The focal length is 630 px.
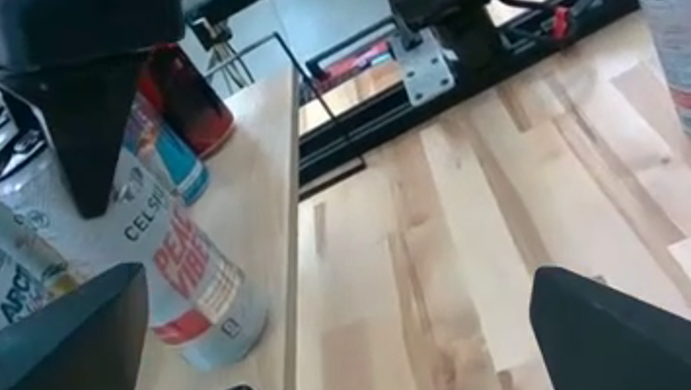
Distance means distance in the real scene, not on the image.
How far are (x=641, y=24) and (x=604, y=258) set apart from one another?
278 millimetres

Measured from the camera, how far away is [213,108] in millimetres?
537

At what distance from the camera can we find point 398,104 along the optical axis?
0.704 m

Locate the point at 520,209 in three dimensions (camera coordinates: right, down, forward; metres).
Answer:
(0.140, 0.011, 0.525)

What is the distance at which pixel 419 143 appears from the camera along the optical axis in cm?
66.2

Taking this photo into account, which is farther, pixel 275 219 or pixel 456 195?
pixel 456 195

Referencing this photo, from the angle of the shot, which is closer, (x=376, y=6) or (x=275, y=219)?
(x=275, y=219)

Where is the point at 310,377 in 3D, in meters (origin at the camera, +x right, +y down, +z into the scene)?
(-0.029, 0.146, 0.511)

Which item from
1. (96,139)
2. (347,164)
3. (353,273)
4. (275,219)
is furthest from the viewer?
(347,164)

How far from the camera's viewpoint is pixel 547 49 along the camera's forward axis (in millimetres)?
651

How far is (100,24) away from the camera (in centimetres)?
19.5

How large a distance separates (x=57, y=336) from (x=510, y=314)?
41.7 cm

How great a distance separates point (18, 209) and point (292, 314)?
0.158m

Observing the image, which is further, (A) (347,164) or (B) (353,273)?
(A) (347,164)

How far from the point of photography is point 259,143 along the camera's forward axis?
51.4 cm

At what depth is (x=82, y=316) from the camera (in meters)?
0.080

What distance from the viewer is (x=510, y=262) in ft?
1.612

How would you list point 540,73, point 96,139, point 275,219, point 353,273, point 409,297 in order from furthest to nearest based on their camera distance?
point 540,73, point 353,273, point 409,297, point 275,219, point 96,139

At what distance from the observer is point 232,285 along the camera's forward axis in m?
0.330

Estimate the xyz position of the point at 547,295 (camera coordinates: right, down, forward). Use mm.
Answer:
(32, 16, 105)

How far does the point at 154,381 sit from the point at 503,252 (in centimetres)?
27.8

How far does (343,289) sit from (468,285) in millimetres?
119

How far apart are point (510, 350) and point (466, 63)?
1.073ft
